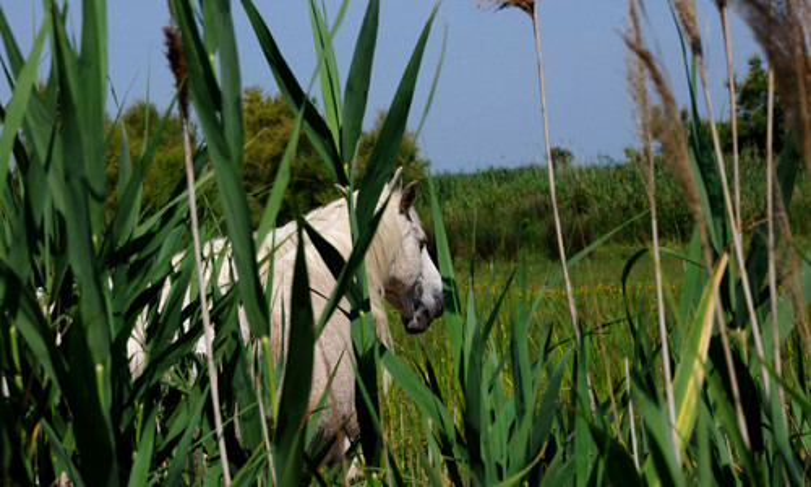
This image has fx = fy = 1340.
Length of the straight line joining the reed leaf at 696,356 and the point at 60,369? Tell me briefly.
The estimated distance from the point at 60,369 to the reed leaf at 696,356 is 113 cm.
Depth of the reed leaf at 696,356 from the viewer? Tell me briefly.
The camera is separated from the reed leaf at 696,356 by 238 cm.
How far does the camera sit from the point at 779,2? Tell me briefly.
The point at 779,2 sits 242 cm from the camera.
